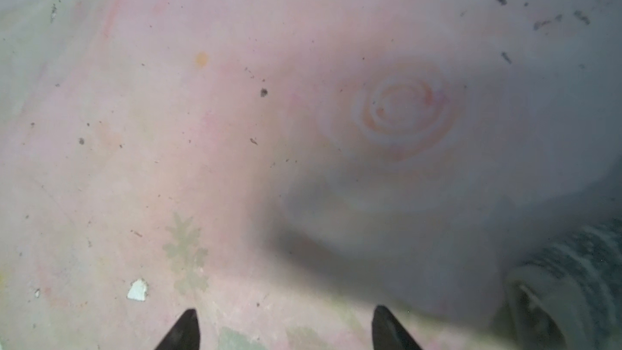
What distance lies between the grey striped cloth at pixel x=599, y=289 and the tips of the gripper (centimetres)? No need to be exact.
10 centimetres
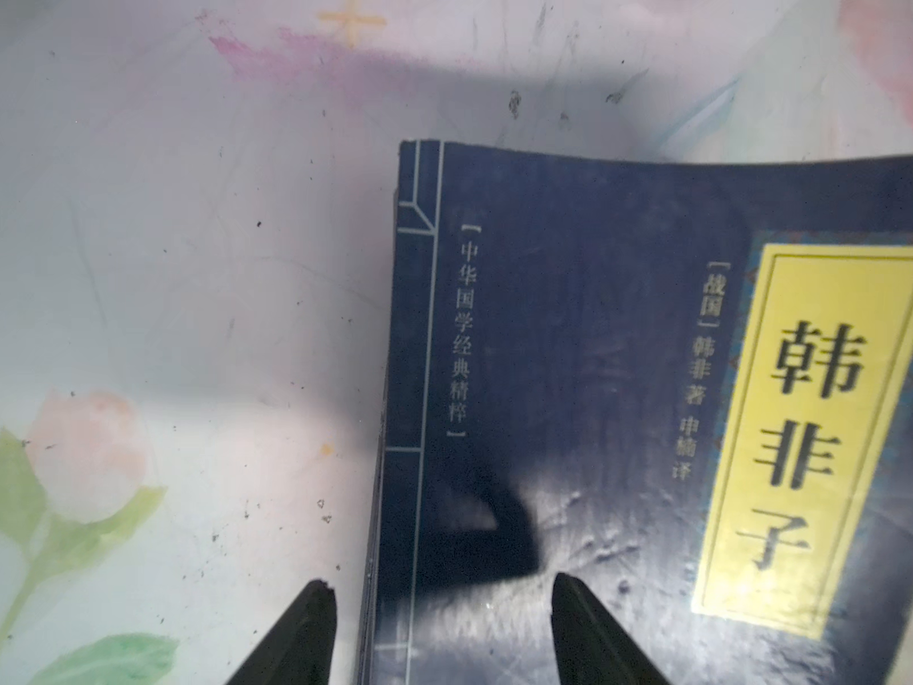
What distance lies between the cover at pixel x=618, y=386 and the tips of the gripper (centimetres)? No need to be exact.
7 centimetres
